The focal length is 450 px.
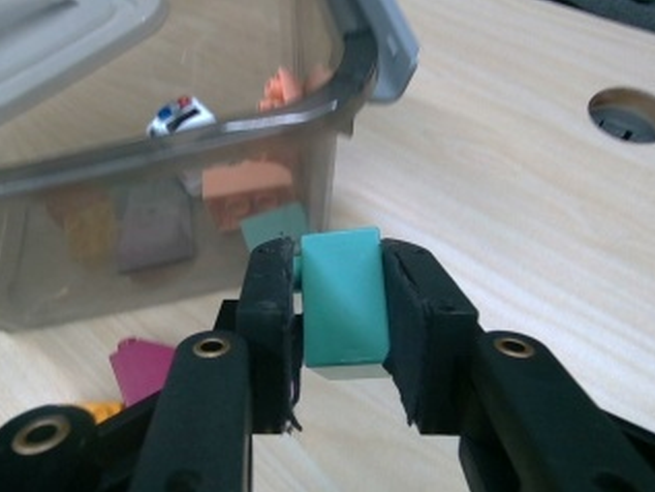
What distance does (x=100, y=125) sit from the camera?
1.015 ft

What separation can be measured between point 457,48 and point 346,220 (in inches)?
6.70

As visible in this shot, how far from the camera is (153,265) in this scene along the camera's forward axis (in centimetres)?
19.5

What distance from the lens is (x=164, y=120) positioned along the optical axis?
0.818 ft

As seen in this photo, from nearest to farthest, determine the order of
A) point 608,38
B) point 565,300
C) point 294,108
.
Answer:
point 294,108 → point 565,300 → point 608,38

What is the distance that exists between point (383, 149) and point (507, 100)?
0.093 metres

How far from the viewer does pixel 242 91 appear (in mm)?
319

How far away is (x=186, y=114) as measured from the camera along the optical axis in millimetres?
250

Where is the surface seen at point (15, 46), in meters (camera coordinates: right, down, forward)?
(-0.255, -0.163, 0.347)

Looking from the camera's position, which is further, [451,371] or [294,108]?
[294,108]

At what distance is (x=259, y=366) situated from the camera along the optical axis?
0.254ft

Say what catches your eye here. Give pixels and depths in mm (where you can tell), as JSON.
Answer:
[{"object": "clear bin", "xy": [170, 154]}, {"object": "teal block", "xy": [344, 298], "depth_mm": 96}]

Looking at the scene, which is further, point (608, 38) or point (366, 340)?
point (608, 38)

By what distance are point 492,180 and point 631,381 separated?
0.406 ft

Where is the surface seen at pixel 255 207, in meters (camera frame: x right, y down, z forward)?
(-0.029, -0.015, 0.176)

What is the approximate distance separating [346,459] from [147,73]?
30.3 cm

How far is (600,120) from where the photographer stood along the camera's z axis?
30.5cm

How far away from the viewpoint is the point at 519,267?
0.243m
